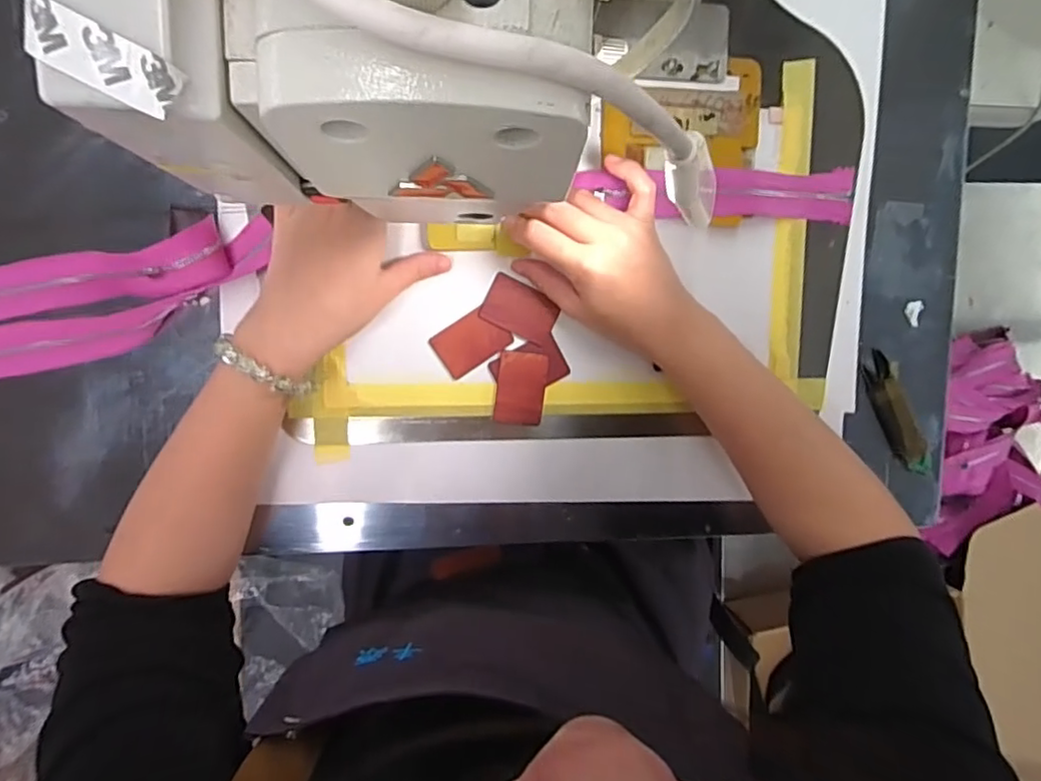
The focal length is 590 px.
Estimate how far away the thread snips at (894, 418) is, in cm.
46.2
